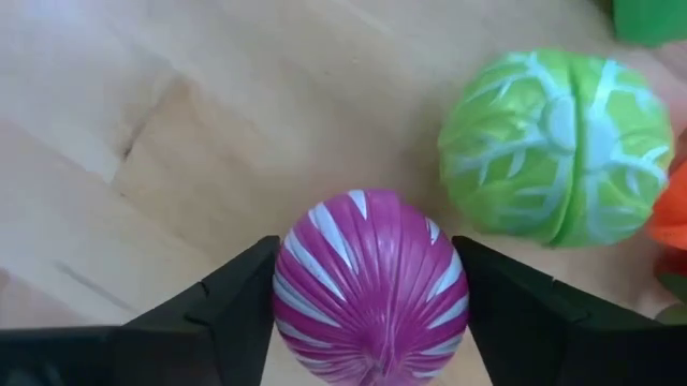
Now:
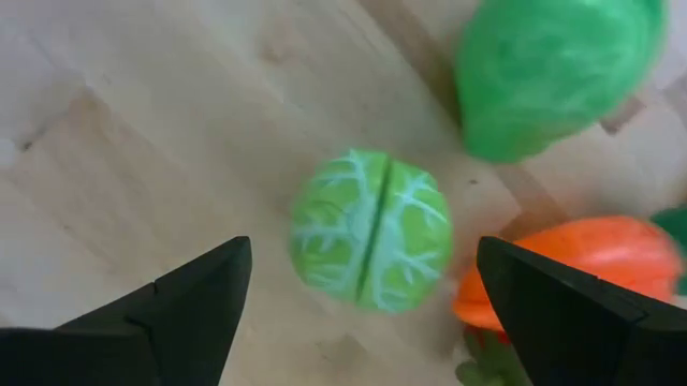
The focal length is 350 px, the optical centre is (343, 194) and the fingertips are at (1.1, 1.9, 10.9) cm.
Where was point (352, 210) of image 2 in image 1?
[543, 113]
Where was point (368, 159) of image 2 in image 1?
[537, 53]
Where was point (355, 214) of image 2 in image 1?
[549, 116]
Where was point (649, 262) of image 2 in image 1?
out of view
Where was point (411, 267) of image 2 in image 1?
[634, 170]
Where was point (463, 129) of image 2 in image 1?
[614, 19]
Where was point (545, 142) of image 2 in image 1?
out of view
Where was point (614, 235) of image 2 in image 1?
out of view
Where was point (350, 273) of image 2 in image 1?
[557, 192]
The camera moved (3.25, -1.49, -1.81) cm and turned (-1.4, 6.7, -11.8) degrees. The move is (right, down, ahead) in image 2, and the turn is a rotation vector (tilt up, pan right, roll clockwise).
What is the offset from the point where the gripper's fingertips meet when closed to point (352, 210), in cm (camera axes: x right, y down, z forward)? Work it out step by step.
Match in image 1: (543, 113)
Lens distortion: small
Without the rotation = (543, 113) rotated by (1.4, -6.7, 11.8) degrees = (505, 145)
Shift in x = 505 - 352 = 153 px
Pixels from centre = 505 - 343 = 162 px
Depth = (focal length × move right - pixels from centre × move ahead) / shift = (350 × 3.25 - 162 × (-1.81)) / 153 = (1137.5 - (-293.22)) / 153 = 1430.72 / 153 = 9.4 cm
Right of the camera = (x - centre x) × depth / focal length = (352 - 343) × 9.4 / 350 = 0.2 cm
Down from the camera = (y - centre y) × depth / focal length = (210 - 194) × 9.4 / 350 = 0.4 cm
Offset = (right, down, depth) - fingertips = (0.2, 0.4, 9.4) - (1.1, 1.9, 10.9) = (-0.9, -1.5, -1.5) cm
Between the fingers? no
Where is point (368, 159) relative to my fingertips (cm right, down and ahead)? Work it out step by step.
Match in image 1: (537, 53)
Lens distortion: small
Without the rotation = (537, 53) rotated by (1.4, -6.7, 11.8) degrees = (512, 88)
Shift in x = 512 - 368 = 144 px
Pixels from centre = 512 - 343 = 169 px
Depth = (focal length × move right - pixels from centre × move ahead) / shift = (350 × 3.25 - 169 × (-1.81)) / 144 = (1137.5 - (-305.89)) / 144 = 1443.39 / 144 = 10.0 cm
Right of the camera = (x - centre x) × depth / focal length = (368 - 343) × 10.0 / 350 = 0.7 cm
Down from the camera = (y - centre y) × depth / focal length = (159 - 194) × 10.0 / 350 = -1.0 cm
Offset = (right, down, depth) - fingertips = (0.7, -1.0, 10.0) - (1.1, 1.9, 10.9) = (-0.4, -2.9, -0.9) cm
Between the fingers? no
